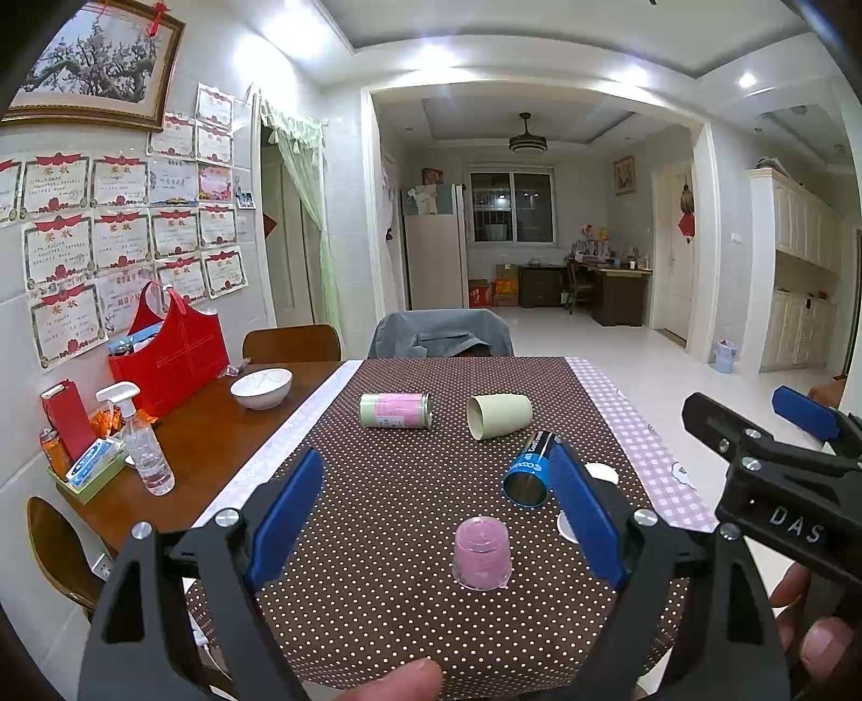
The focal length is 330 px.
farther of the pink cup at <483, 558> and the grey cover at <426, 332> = the grey cover
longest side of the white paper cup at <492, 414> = 12.0 cm
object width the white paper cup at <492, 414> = 7.2 cm
